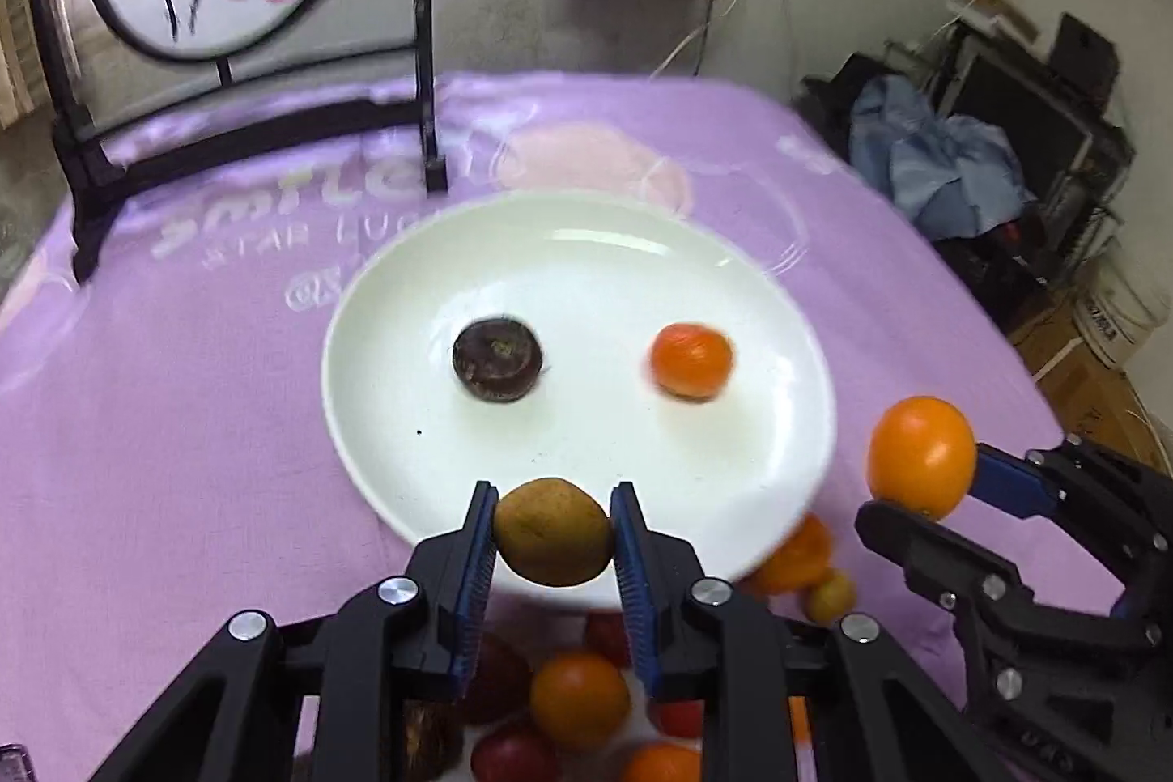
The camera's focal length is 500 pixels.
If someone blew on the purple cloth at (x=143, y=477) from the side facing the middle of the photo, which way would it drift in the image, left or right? left
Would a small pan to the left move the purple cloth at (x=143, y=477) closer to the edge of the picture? no
